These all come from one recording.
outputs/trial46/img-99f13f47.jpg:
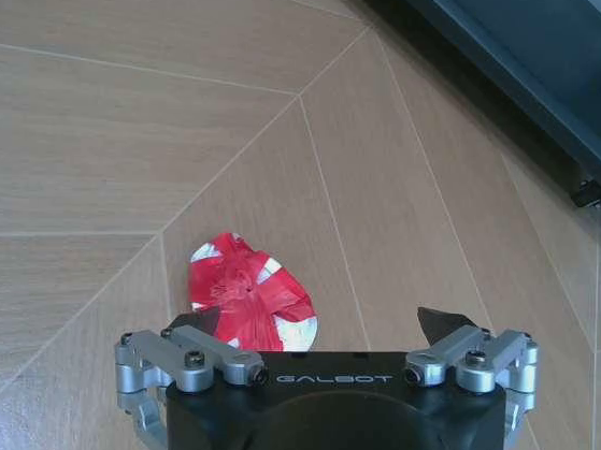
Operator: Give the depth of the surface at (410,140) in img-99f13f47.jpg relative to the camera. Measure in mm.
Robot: About 456 millimetres
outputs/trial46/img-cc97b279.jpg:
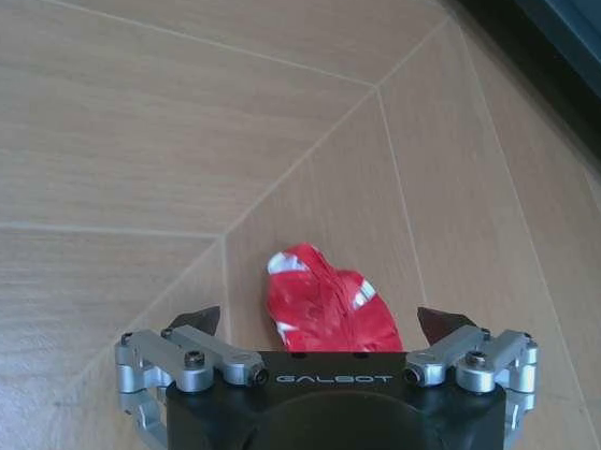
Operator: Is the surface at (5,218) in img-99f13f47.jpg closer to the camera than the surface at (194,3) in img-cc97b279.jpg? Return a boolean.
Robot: True
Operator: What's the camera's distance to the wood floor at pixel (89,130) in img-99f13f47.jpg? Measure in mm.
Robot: About 289 millimetres
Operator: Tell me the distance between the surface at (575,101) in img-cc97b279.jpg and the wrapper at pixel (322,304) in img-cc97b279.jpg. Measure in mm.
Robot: About 498 millimetres
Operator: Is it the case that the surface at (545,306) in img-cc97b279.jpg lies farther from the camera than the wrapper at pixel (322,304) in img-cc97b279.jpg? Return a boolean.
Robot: True
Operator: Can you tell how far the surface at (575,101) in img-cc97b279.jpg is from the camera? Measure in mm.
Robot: About 528 millimetres
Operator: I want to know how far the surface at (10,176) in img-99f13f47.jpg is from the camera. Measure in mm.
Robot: About 253 millimetres
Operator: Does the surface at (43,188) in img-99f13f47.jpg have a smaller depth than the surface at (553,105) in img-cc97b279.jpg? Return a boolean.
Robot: True
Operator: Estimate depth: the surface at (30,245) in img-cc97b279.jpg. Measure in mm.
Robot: About 196 millimetres
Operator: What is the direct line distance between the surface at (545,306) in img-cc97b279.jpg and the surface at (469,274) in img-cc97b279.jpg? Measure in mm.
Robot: About 88 millimetres
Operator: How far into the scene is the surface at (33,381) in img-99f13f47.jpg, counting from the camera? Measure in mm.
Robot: About 218 millimetres
